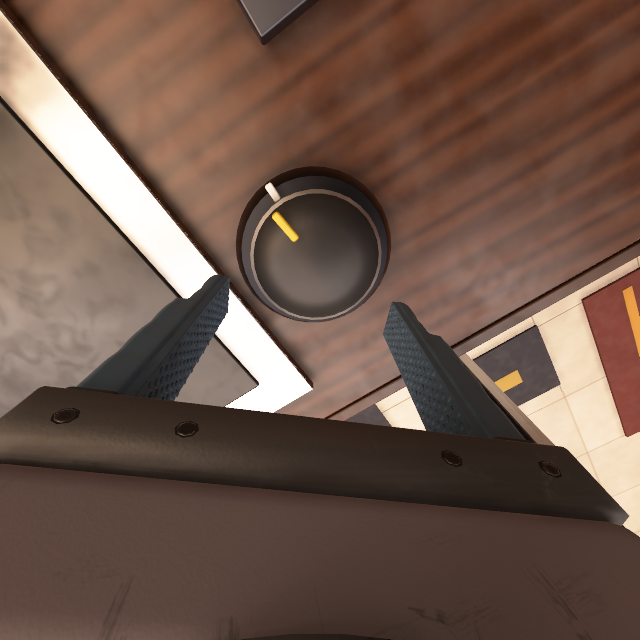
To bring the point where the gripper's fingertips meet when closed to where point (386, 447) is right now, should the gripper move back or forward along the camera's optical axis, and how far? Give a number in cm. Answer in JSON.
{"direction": "back", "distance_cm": 13.4}

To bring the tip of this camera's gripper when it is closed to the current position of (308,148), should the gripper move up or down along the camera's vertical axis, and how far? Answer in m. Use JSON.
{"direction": "up", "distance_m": 0.131}

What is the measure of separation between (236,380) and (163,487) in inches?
10.90

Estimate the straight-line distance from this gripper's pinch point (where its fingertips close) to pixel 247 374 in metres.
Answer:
0.146

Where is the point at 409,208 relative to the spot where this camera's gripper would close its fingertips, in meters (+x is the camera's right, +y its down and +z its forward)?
(0.086, -0.090, 0.083)

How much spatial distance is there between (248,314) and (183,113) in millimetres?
166

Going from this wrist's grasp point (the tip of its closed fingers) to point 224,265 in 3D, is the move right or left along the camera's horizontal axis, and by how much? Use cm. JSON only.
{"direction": "left", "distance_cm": 8.1}

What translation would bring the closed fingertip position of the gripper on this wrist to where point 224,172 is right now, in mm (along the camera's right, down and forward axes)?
(-72, -113, 61)

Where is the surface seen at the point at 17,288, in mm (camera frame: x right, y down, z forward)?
(-253, -26, 274)

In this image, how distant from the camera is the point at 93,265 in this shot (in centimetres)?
27.1

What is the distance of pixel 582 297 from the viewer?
137.2 cm

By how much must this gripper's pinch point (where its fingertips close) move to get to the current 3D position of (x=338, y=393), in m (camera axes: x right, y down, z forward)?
(0.027, 0.091, 0.157)

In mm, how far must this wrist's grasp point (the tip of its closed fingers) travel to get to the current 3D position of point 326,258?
54

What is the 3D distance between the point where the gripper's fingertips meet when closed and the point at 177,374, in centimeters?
10.1

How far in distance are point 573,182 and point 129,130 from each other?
0.375m

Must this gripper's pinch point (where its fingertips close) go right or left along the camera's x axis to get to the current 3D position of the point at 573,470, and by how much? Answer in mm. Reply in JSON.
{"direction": "right", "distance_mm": 66}

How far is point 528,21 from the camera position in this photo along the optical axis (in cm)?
24.3

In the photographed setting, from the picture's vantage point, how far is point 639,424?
166.8 cm

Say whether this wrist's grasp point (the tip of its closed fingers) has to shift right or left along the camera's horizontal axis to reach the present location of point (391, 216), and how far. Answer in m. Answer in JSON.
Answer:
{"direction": "right", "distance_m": 0.070}

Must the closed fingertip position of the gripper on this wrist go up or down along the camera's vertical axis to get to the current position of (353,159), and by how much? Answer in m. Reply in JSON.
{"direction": "up", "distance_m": 0.125}
